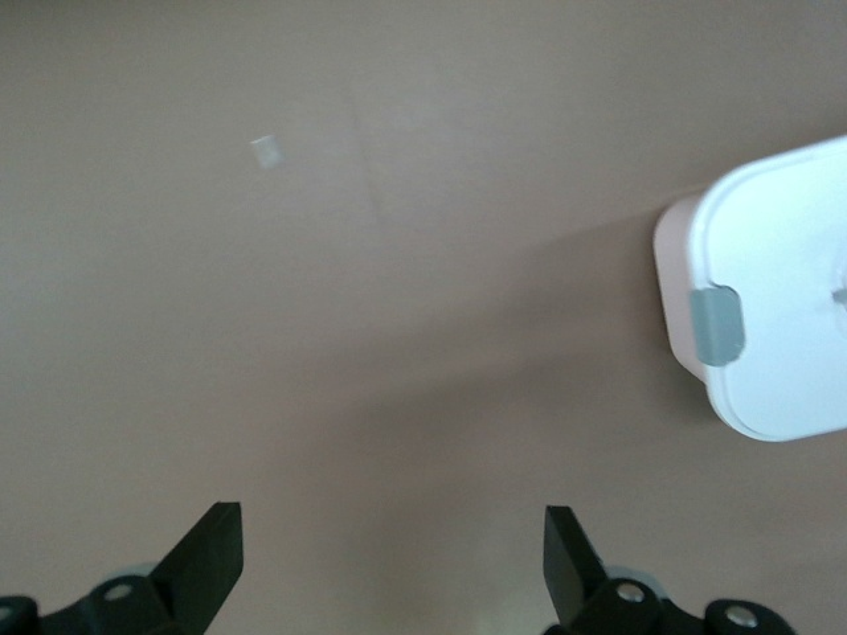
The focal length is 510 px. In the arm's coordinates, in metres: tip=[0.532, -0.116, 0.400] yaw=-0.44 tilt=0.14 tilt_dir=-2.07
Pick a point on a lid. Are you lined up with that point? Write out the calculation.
Lid: at (769, 228)
Spot straight below the gripper: (420, 298)
Gap right in the image ~ 0.276 m
Gap up in the image ~ 0.075 m
Image right, in the arm's axes = (cos(yaw), sin(yaw)) = (cos(-0.44), sin(-0.44)) = (0.905, -0.426)
Image up, in the arm's axes = (-sin(yaw), cos(yaw)) = (0.426, 0.905)
Move = gap right * image right + gap up * image up = 0.276 * (0.905, -0.426) + 0.075 * (0.426, 0.905) = (0.282, -0.050) m
Target = tip + move = (0.532, -0.116) + (0.282, -0.050) = (0.814, -0.166) m
Distance to move = sqrt(0.282**2 + (-0.050)**2) = 0.286 m
Lined up (within 0.02 m)? 0.286 >= 0.02, so no
